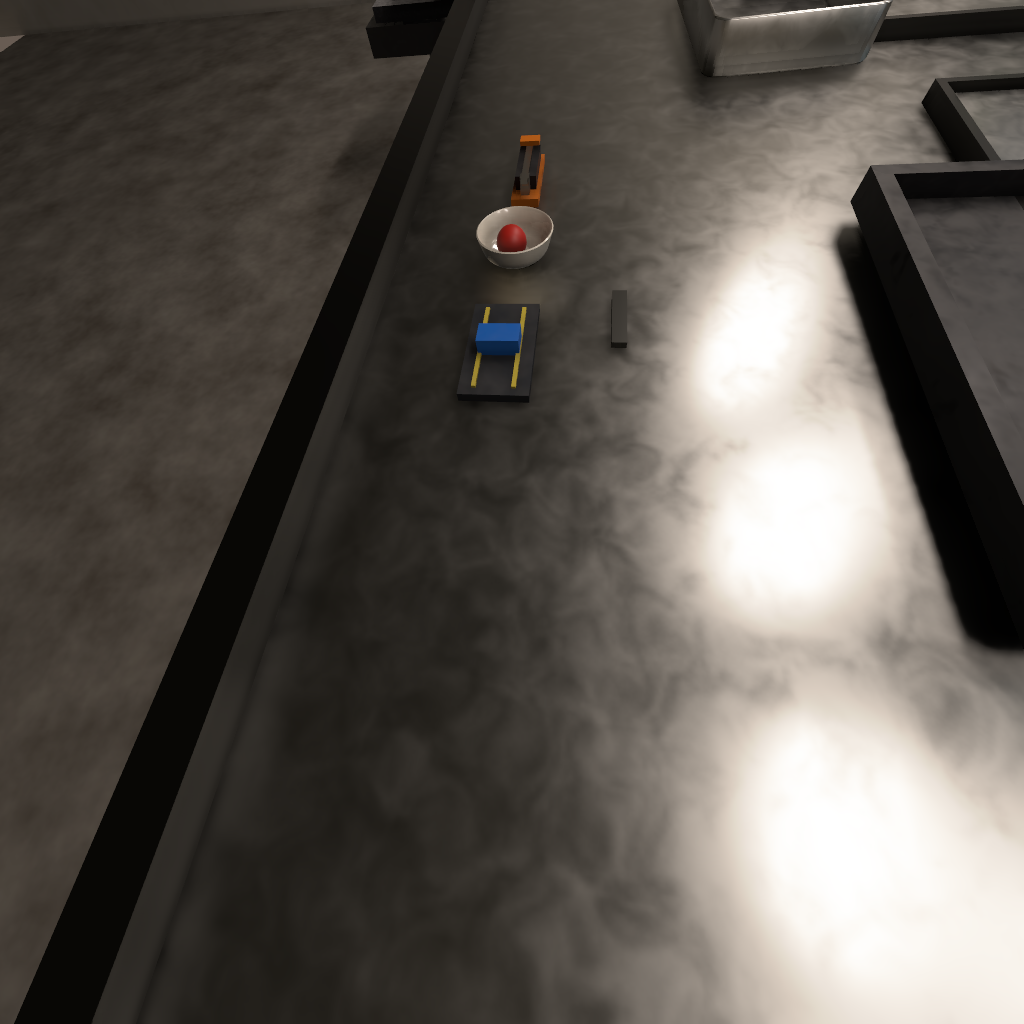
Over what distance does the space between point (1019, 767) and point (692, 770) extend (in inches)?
10.81

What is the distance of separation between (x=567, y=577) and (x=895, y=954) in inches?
15.03

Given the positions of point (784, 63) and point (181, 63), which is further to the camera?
point (181, 63)

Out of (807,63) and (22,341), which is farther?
(22,341)

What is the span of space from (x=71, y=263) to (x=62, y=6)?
4124 mm

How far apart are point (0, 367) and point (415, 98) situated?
2.498 metres

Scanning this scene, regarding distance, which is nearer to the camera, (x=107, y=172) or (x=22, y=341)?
(x=22, y=341)

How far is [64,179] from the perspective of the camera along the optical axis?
282.8cm

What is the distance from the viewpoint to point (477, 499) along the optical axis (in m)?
0.534

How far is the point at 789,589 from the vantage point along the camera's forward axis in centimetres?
45.4

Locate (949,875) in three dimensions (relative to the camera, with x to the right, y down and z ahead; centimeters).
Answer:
(35.0, 29.1, 34.5)

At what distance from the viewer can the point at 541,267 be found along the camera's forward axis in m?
0.717

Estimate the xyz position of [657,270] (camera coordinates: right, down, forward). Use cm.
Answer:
(23.2, -38.6, 68.9)

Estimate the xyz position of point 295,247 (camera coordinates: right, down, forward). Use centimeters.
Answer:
(-113.7, -138.9, 226.5)

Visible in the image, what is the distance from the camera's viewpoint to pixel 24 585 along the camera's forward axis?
1513 millimetres

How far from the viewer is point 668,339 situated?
62.2cm

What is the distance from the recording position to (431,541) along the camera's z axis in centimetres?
51.4

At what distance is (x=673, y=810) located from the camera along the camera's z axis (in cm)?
37.9

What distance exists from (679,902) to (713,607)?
0.827 ft

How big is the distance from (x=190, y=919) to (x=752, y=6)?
1960 mm

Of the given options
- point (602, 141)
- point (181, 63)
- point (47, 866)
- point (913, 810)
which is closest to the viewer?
point (913, 810)

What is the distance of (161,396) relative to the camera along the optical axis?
6.120 feet

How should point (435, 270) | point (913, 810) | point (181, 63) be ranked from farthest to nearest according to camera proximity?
point (181, 63)
point (435, 270)
point (913, 810)
